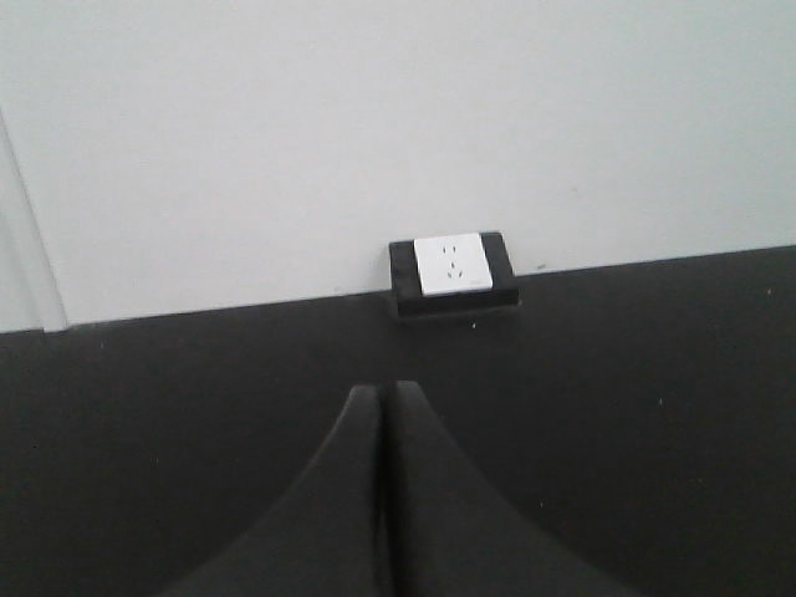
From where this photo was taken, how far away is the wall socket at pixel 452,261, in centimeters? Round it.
Somewhere near 76 centimeters.

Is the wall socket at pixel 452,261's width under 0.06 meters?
nope

